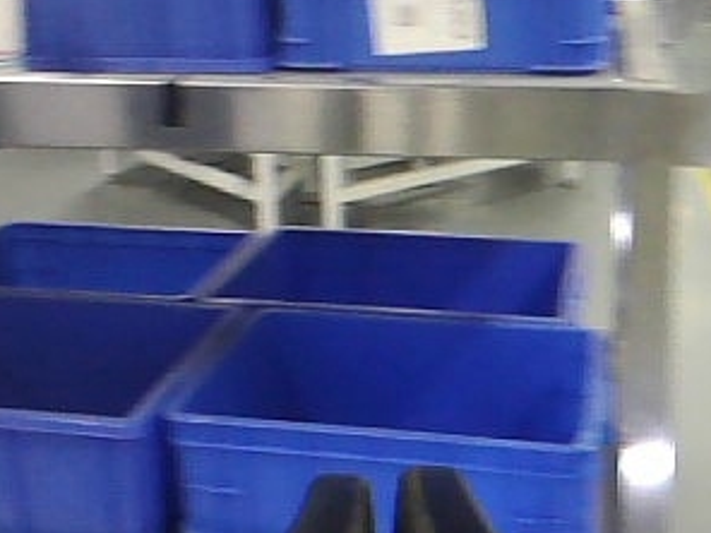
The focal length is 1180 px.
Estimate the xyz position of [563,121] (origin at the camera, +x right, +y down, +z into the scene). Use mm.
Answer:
(157, -109, 891)

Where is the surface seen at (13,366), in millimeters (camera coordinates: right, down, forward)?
(-415, 122, 1467)

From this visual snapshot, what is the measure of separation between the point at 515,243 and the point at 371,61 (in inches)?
21.40

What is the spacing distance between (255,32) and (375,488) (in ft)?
3.35

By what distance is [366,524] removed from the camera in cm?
10.3

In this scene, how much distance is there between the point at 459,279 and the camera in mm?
1582

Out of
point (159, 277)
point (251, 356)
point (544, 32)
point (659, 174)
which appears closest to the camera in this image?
point (659, 174)

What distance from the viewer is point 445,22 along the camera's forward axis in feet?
3.51

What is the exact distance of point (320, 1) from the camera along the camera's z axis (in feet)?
3.56

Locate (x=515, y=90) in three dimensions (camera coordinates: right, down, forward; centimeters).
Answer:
(12.1, -13.3, 88.8)

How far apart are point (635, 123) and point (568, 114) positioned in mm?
50

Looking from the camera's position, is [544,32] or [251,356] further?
[251,356]

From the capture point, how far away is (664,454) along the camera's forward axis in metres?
0.96

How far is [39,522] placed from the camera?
3.827 ft

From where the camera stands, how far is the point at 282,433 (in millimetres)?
1108

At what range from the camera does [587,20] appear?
105.2 cm

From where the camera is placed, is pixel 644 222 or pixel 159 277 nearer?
pixel 644 222

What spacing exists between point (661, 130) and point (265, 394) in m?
0.64

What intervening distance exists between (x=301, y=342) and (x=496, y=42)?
0.48 m

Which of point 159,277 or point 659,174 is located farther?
point 159,277

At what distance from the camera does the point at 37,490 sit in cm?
115.6

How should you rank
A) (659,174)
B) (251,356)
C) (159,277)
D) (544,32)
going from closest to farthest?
(659,174) < (544,32) < (251,356) < (159,277)

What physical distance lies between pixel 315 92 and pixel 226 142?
82 mm
